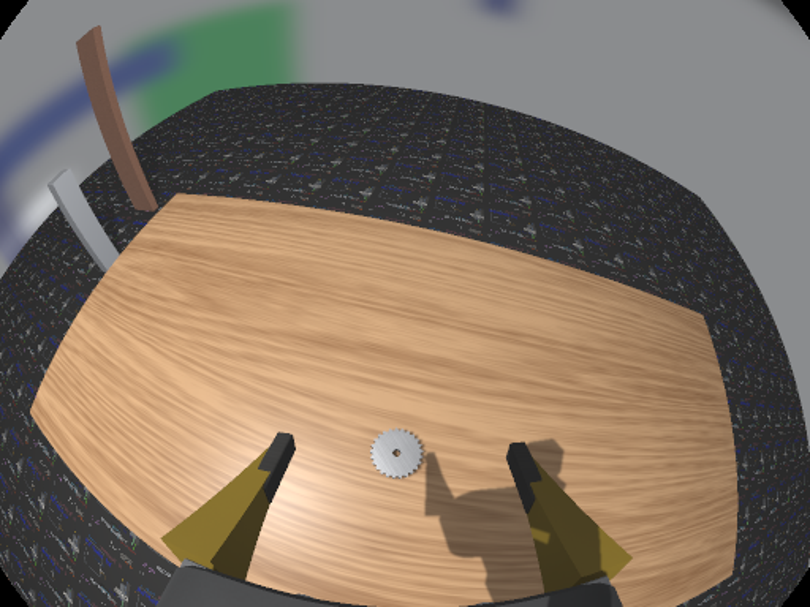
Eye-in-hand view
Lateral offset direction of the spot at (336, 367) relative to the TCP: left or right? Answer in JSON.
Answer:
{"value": "left"}
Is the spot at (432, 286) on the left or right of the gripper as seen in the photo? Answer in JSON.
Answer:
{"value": "right"}
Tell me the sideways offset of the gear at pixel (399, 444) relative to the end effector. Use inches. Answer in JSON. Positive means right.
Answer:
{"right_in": -0.3}
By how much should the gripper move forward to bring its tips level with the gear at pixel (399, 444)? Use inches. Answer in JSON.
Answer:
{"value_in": 6.1}
